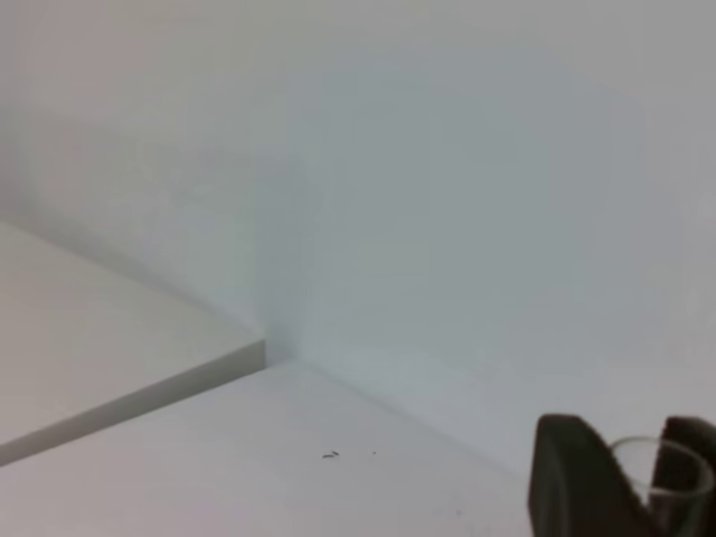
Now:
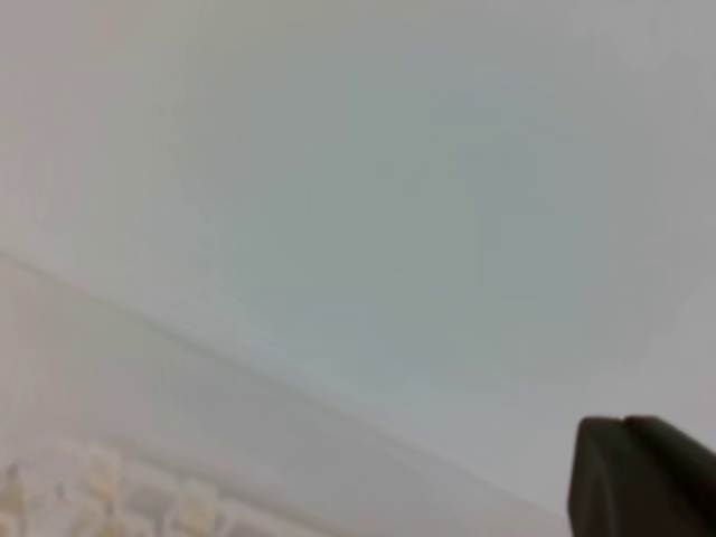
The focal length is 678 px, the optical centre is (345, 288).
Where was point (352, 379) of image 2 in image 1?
out of view
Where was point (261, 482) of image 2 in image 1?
out of view
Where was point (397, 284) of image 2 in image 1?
out of view
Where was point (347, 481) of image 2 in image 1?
out of view
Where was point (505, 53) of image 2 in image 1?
out of view
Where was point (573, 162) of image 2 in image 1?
out of view
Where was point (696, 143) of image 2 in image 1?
out of view
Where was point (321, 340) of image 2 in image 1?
out of view
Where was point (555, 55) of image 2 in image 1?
out of view
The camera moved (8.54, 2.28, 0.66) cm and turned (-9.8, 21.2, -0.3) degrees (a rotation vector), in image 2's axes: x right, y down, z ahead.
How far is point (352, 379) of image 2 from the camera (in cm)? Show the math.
Same point in image 1: out of view, so can't triangulate
Depth: about 43.0 cm
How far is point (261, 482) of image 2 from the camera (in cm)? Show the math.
Same point in image 1: out of view, so can't triangulate
Depth: about 34.4 cm
